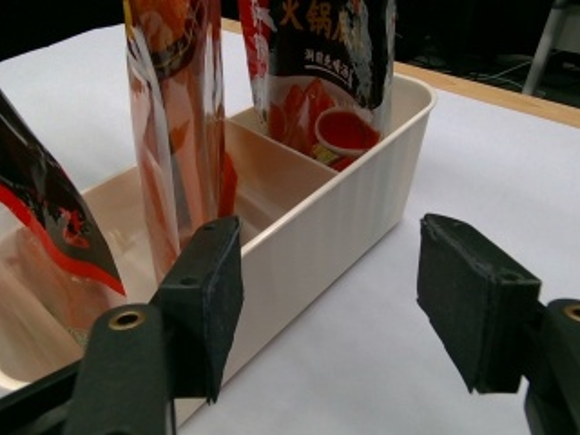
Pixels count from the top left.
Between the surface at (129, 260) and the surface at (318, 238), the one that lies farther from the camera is the surface at (129, 260).
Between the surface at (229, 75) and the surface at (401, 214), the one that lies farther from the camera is the surface at (229, 75).
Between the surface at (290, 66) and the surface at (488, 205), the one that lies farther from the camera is the surface at (488, 205).
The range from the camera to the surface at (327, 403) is 7.5 inches.
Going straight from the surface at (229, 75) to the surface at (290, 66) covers 10.4 inches.
